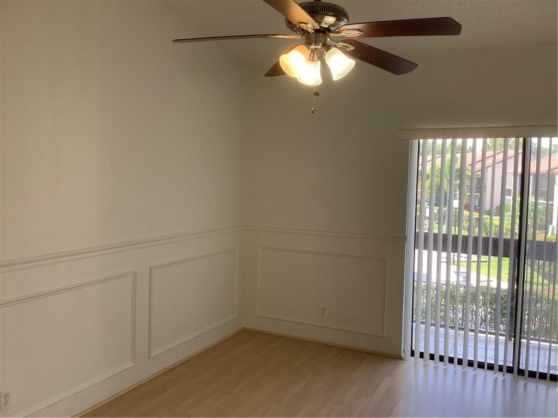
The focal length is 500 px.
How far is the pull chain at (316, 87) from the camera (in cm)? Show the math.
Edge pixels: (320, 61), (312, 114)
Actual size ≈ 24.0 cm
Size in the image = √((320 − 312)² + (114 − 61)²) = 54 px
Distance from the camera = focal length × actual size ÷ size in the image = 500 × 24.0 ÷ 54 = 222.2 cm
